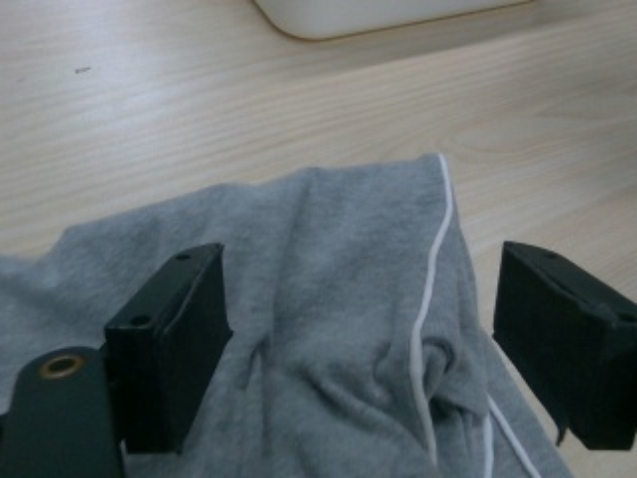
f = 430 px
Input: Which one is farther, camera-wise: pixel [426, 72] or pixel [182, 228]? Answer in a sentence.
Output: Between pixel [426, 72] and pixel [182, 228], the object deeper in the scene is pixel [426, 72].
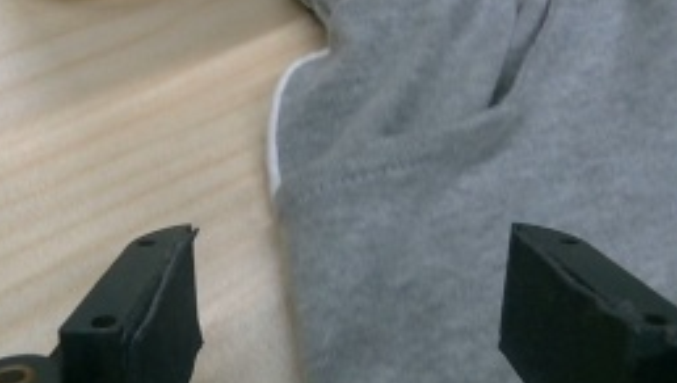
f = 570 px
Input: Which one is farther, camera-wise: pixel [87, 302] or pixel [153, 108]? Answer in a sentence.
Output: Between pixel [87, 302] and pixel [153, 108], the object deeper in the scene is pixel [153, 108].
